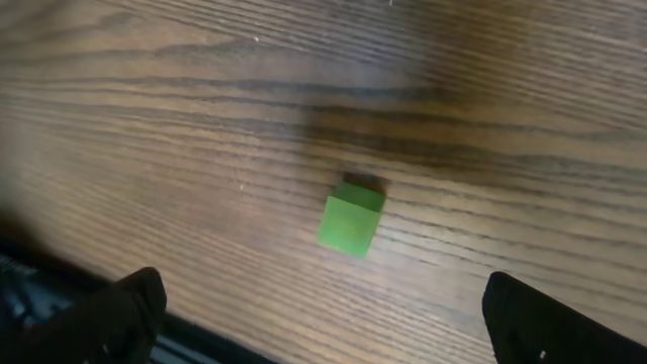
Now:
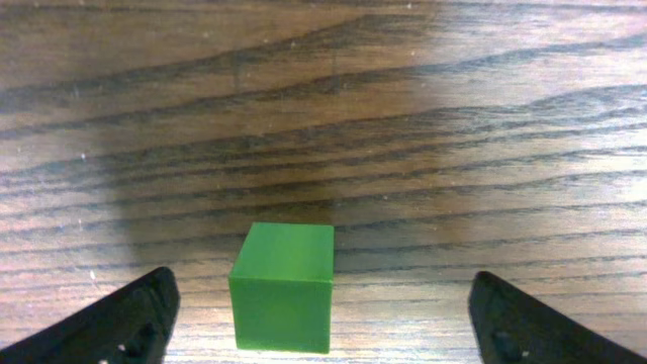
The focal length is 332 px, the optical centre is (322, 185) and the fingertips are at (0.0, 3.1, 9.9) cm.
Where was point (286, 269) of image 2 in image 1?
[357, 202]
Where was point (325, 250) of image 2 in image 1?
[379, 202]
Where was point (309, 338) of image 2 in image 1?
[358, 243]
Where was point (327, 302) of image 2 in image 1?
[373, 229]
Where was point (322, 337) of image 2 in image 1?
[365, 246]
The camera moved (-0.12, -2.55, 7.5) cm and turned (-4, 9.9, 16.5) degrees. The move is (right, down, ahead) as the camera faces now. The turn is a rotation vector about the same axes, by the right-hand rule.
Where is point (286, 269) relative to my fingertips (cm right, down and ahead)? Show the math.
Match in image 1: (357, 202)
Lens distortion: small
With the camera's turn undone = (357, 202) rotated by (4, -9.9, -16.5) degrees = (300, 177)
Parallax in y = 177 - 269 = -92 px
Pixels from centre = 177 - 185 = -8 px
Depth = (focal length × move down - pixels from centre × move ahead) / parallax = (332 × (-2.55) - (-8) × 7.5) / (-92) = (-846.6 - (-60)) / (-92) = -786.6 / (-92) = 8.6 cm
Right of the camera = (x - centre x) × depth / focal length = (286 - 322) × 8.6 / 332 = -0.9 cm
Down from the camera = (y - centre y) × depth / focal length = (269 - 185) × 8.6 / 332 = 2.2 cm
From the fingertips = (right, down, depth) - fingertips = (-0.9, 2.2, 8.6) - (0.0, 3.1, 9.9) = (-0.9, -0.9, -1.3) cm
Between the fingers? maybe
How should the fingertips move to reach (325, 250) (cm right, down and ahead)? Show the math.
Match in image 1: (379, 202)
Lens distortion: small
With the camera's turn undone = (379, 202) rotated by (4, -9.9, -16.5) degrees = (321, 170)
Parallax in y = 170 - 250 = -80 px
Pixels from centre = 170 - 185 = -15 px
Depth = (focal length × move down - pixels from centre × move ahead) / parallax = (332 × (-2.55) - (-15) × 7.5) / (-80) = (-846.6 - (-112.5)) / (-80) = -734.1 / (-80) = 9.2 cm
Right of the camera = (x - centre x) × depth / focal length = (325 - 322) × 9.2 / 332 = 0.1 cm
Down from the camera = (y - centre y) × depth / focal length = (250 - 185) × 9.2 / 332 = 1.8 cm
From the fingertips = (right, down, depth) - fingertips = (0.1, 1.8, 9.2) - (0.0, 3.1, 9.9) = (0.1, -1.3, -0.7) cm
Between the fingers? maybe
